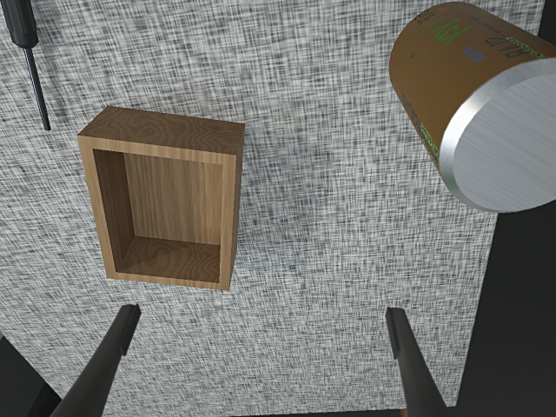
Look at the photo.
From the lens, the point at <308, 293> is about 38 cm away.
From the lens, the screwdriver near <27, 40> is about 24 cm away.
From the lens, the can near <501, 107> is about 14 cm away.
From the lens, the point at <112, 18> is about 24 cm away.
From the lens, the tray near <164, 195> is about 32 cm away.
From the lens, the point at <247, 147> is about 29 cm away.
